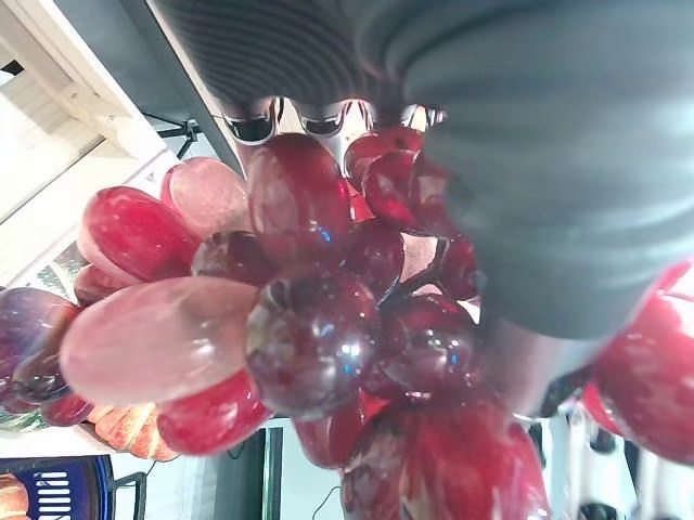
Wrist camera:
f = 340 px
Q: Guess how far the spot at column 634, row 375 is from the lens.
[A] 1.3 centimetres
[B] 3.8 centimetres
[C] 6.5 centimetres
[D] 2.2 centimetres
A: [C] 6.5 centimetres
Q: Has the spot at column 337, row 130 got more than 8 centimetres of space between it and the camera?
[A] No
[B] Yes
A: [B] Yes
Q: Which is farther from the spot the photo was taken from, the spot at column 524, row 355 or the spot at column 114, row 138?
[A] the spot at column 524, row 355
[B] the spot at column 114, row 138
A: [B] the spot at column 114, row 138
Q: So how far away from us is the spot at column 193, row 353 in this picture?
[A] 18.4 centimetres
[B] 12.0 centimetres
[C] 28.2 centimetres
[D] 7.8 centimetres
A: [D] 7.8 centimetres
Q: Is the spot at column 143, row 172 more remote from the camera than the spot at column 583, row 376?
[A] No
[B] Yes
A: [B] Yes
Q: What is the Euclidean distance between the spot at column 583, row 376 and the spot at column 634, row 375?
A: 0.9 centimetres
